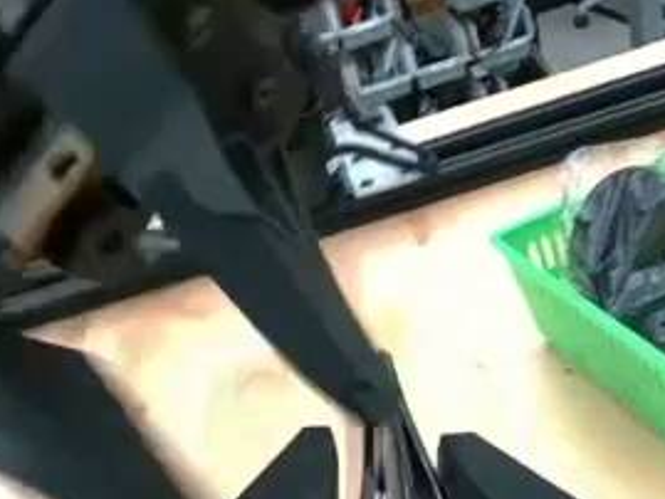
how about point (238,16), is it farther than 9.6 centimetres from the camera
Yes or no? yes
I want to know how far point (206,448) is from the camera. Reply in plain English. From the lens, point (206,448) is about 39.1 centimetres away.
Estimate the camera's range to point (248,359). Reply in plain English. From the viewpoint of this photo, point (248,359) is 45.6 centimetres away.
Depth ordering question: point (169,413) in front of point (374,272) relative to the camera? Yes or no? yes
For point (372,201) and point (456,82), which is farther from the camera? Reply in plain English. In terms of distance to the camera, between point (372,201) and point (456,82) the larger belongs to point (456,82).
What is the direct line distance between point (169,413) and point (456,82)? Reply in plain English. In the real scene, point (169,413) and point (456,82) are separated by 185.0 centimetres, point to point.
